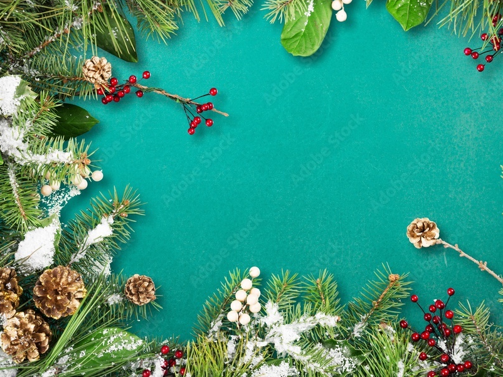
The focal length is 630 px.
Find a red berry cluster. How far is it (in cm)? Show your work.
Position in the image: (439, 334)
Edge pixels: (414, 294), (449, 375)
Span in the image = sqrt((449 - 414)^2 + (375 - 294)^2) = 88 px
Real span: about 8.9 cm
Depth = focal length * real span / span in the image = 630 * 8.9 / 88 = 63.7 cm
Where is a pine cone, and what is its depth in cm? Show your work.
Position in the image: (25, 336)
Edge pixels: (9, 354), (42, 318)
Span in the image = sqrt((42 - 9)^2 + (354 - 318)^2) = 49 px
Real span: about 4.6 cm
Depth = focal length * real span / span in the image = 630 * 4.6 / 49 = 59.1 cm
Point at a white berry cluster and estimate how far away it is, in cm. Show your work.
Position in the image: (74, 180)
Edge pixels: (41, 188), (103, 173)
Span in the image = sqrt((103 - 41)^2 + (188 - 173)^2) = 64 px
Real span: about 6.7 cm
Depth = focal length * real span / span in the image = 630 * 6.7 / 64 = 66.0 cm
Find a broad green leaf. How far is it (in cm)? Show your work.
Position in the image: (104, 350)
Edge pixels: (70, 357), (140, 338)
Span in the image = sqrt((140 - 70)^2 + (357 - 338)^2) = 73 px
Real span: about 6.9 cm
Depth = focal length * real span / span in the image = 630 * 6.9 / 73 = 59.5 cm
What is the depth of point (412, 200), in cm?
70.5
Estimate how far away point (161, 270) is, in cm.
70.3
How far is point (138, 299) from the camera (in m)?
0.661
